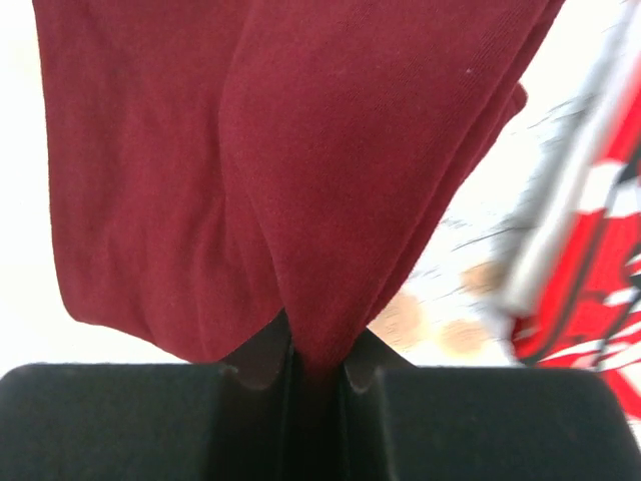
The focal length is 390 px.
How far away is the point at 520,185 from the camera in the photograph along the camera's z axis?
20.7 centimetres

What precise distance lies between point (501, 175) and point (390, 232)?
0.144m

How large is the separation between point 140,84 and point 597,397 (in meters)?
0.191

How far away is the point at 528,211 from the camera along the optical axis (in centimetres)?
20.9

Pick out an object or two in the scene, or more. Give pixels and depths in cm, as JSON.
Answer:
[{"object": "folded red Coca-Cola t-shirt", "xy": [590, 271], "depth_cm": 16.8}, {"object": "folded dark maroon t-shirt", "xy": [270, 170], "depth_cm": 11.0}]

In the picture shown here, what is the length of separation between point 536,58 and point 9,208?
0.316m

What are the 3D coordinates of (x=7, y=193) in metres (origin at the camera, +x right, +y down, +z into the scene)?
(-0.195, -0.032, 0.242)

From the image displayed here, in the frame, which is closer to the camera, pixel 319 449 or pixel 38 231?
pixel 319 449

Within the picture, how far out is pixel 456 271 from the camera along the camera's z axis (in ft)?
0.720

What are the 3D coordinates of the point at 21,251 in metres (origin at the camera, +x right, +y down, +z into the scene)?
(-0.192, 0.004, 0.249)

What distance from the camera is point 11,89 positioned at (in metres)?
0.230

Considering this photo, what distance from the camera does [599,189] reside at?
16.3cm

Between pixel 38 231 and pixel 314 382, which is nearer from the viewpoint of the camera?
pixel 314 382

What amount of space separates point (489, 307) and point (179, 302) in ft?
0.542

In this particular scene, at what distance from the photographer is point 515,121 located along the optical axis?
0.201 metres

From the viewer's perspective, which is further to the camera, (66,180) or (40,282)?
(40,282)

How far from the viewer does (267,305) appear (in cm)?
14.3

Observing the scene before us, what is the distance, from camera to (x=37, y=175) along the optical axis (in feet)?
0.780
